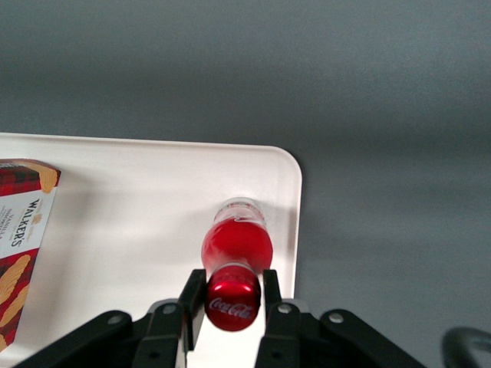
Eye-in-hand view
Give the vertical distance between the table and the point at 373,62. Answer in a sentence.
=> Its height is 0 mm.
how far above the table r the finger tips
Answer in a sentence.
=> The tips are 163 mm up.
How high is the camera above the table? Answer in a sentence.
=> It's 313 mm up.
